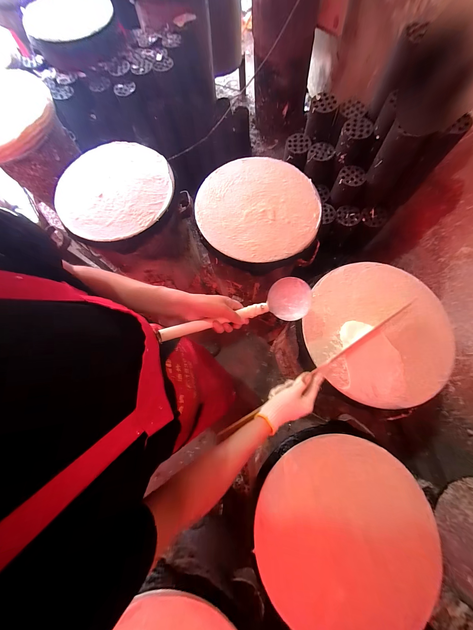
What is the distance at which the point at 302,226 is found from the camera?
2.041 feet

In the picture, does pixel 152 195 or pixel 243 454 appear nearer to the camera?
pixel 243 454

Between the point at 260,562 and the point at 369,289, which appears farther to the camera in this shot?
the point at 369,289

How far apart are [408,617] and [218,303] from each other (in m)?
0.721

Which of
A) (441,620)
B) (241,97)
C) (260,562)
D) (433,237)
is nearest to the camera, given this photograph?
(260,562)

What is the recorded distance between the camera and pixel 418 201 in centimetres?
93.9

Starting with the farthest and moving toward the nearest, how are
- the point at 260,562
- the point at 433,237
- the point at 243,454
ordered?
the point at 433,237 > the point at 260,562 > the point at 243,454

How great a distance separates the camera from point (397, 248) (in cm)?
106.4

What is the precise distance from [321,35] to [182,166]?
1153mm

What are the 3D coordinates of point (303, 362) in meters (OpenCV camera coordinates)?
(0.172, 0.122, 0.543)

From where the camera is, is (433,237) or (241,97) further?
(241,97)

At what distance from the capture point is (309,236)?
0.611 metres

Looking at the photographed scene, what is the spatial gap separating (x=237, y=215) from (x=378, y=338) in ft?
1.677

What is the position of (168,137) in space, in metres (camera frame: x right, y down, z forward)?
(-0.347, -0.909, 1.077)

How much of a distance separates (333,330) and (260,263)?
0.265 m

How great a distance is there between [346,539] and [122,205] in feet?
3.386

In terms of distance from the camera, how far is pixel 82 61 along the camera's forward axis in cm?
96.3

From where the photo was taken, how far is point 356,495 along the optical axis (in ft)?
1.507

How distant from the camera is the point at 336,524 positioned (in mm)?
452

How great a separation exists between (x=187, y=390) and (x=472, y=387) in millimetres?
1124

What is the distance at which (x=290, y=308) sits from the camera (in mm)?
487

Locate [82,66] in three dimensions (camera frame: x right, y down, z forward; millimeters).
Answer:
(-718, -1157, 979)

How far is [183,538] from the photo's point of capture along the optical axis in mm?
570
